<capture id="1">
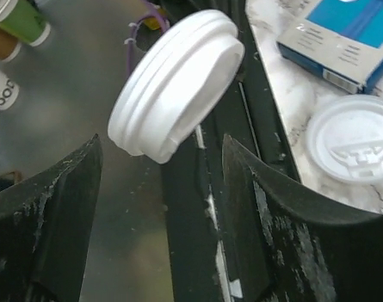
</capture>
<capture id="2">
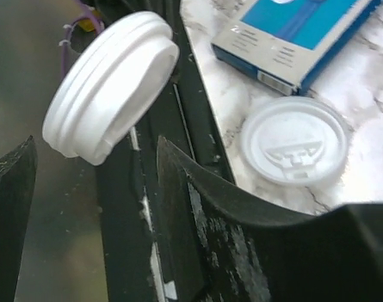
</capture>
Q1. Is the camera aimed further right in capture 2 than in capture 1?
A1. Yes

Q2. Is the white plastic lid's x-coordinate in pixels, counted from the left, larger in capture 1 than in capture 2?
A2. Yes

